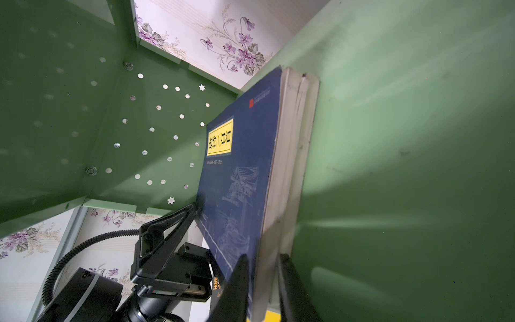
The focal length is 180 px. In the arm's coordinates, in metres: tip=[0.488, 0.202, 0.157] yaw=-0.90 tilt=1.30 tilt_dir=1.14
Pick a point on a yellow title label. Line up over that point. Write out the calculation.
Yellow title label: at (220, 135)
Going straight down, the gripper lands at: (258, 262)
Offset right in the image ~ -0.067 m
Offset up in the image ~ 0.122 m
Image right, in the arm's axes = (cos(yaw), sin(yaw)) = (cos(-0.90), sin(-0.90)) = (0.622, -0.783)
Image up, in the arm's axes = (-sin(yaw), cos(yaw)) = (0.783, 0.622)
Move = offset right * image right + offset up * image up = -0.067 * (0.622, -0.783) + 0.122 * (0.783, 0.622) = (0.054, 0.128) m
Target = tip + move = (0.488, 0.202) + (0.054, 0.128) = (0.542, 0.330) m
Distance to move = sqrt(0.054**2 + 0.128**2) = 0.139 m
Lined up before moving (within 0.02 m)? 0.139 >= 0.02, so no
